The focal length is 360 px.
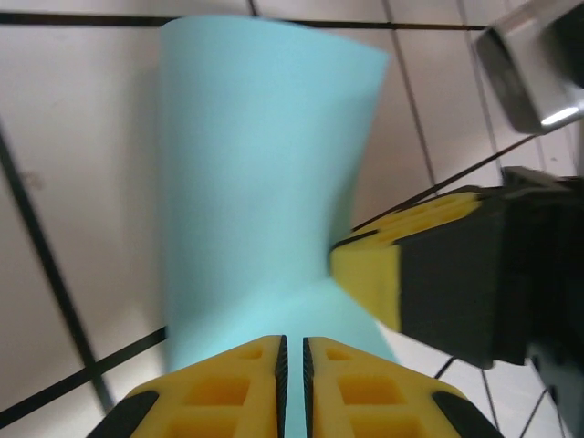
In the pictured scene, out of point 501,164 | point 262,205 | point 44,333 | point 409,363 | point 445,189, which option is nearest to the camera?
point 44,333

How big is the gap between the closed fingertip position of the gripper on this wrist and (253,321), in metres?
0.046

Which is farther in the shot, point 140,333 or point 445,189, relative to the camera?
point 445,189

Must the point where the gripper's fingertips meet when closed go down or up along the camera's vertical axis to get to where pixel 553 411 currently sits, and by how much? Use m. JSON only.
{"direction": "down", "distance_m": 0.129}

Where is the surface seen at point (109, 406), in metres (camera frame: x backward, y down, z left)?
(-0.105, 0.054, 0.053)

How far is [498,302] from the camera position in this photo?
123mm

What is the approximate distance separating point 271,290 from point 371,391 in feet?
0.248

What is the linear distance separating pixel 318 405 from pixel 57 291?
0.081m

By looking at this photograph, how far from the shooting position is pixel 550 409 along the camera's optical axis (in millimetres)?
304

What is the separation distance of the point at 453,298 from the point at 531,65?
8.0 cm

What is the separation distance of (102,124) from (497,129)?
29.1cm

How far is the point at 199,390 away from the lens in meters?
0.069

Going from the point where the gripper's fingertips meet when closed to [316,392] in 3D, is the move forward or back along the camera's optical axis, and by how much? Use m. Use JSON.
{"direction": "back", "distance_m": 0.029}

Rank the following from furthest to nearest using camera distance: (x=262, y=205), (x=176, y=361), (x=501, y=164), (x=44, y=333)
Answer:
(x=501, y=164)
(x=262, y=205)
(x=176, y=361)
(x=44, y=333)

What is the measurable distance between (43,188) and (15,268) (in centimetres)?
2.3

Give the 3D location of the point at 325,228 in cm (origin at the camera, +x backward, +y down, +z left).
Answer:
(-16.0, 0.3, -1.5)

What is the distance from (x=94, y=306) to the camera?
105 millimetres

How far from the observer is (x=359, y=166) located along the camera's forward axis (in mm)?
178

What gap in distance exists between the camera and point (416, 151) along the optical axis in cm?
21.4

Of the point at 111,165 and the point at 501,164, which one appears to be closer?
the point at 111,165

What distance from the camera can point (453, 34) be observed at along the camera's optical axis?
0.843 ft

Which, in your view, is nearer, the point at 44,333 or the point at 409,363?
the point at 44,333

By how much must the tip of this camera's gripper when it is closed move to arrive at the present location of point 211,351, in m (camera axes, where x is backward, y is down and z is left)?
(-0.032, 0.011, 0.029)

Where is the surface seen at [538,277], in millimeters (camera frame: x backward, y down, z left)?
(-121, 19, -84)

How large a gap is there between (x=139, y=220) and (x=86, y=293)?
0.026m

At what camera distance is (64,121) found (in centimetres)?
10.4

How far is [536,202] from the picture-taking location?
116mm
